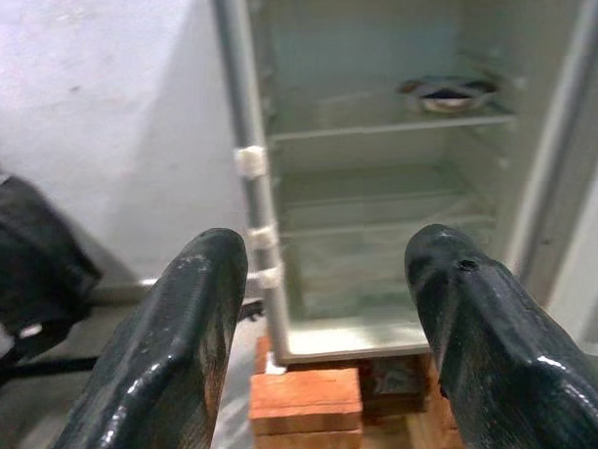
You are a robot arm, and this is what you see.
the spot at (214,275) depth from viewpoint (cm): 7.3
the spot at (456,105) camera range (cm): 59.4
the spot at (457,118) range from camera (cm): 59.3
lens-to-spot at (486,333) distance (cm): 6.4
